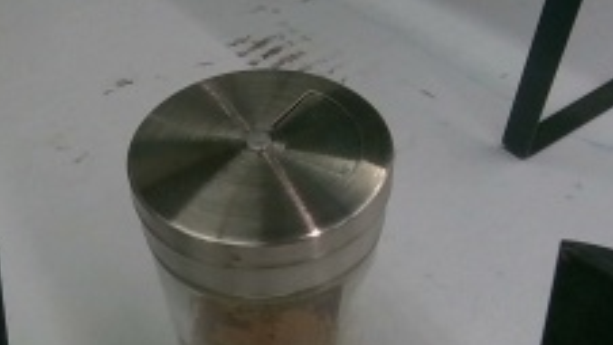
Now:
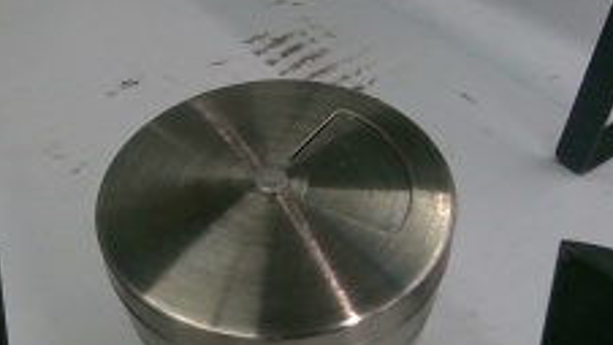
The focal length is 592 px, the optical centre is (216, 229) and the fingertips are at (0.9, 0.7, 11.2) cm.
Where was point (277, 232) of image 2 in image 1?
[263, 176]
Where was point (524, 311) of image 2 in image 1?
[473, 273]
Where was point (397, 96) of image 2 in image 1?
[366, 92]
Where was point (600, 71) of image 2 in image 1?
[536, 65]
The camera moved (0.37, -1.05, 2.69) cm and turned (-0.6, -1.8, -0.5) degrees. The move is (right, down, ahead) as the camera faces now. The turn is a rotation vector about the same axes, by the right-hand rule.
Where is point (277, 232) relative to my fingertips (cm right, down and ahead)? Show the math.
Same point in image 1: (263, 176)
Lens distortion: small
Without the rotation = (263, 176) rotated by (0.6, 1.8, 0.5) degrees = (282, 170)
Shift in y = 170 - 232 = -62 px
Pixels from centre = 170 - 229 = -59 px
Depth = (focal length * move down - pixels from centre * move ahead) / shift = (592 * (-1.05) - (-59) * 2.69) / (-62) = (-621.6 - (-158.71)) / (-62) = -462.89 / (-62) = 7.5 cm
Right of the camera = (x - centre x) * depth / focal length = (277 - 216) * 7.5 / 592 = 0.8 cm
Down from the camera = (y - centre y) * depth / focal length = (232 - 229) * 7.5 / 592 = 0.0 cm
From the fingertips = (right, down, depth) - fingertips = (0.8, 0.0, 7.5) - (0.9, 0.7, 11.2) = (-0.1, -0.7, -3.7) cm
Between the fingers? maybe
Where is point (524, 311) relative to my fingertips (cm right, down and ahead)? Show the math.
Same point in image 1: (473, 273)
Lens distortion: small
Without the rotation = (473, 273) rotated by (0.6, 1.8, 0.5) degrees = (495, 270)
Shift in y = 270 - 311 = -41 px
Pixels from centre = 270 - 229 = 41 px
Depth = (focal length * move down - pixels from centre * move ahead) / shift = (592 * (-1.05) - 41 * 2.69) / (-41) = (-621.6 - 110.29) / (-41) = -731.89 / (-41) = 17.9 cm
Right of the camera = (x - centre x) * depth / focal length = (524 - 216) * 17.9 / 592 = 9.3 cm
Down from the camera = (y - centre y) * depth / focal length = (311 - 229) * 17.9 / 592 = 2.5 cm
From the fingertips = (right, down, depth) - fingertips = (9.3, 2.5, 17.9) - (0.9, 0.7, 11.2) = (8.4, 1.8, 6.7) cm
Between the fingers? no
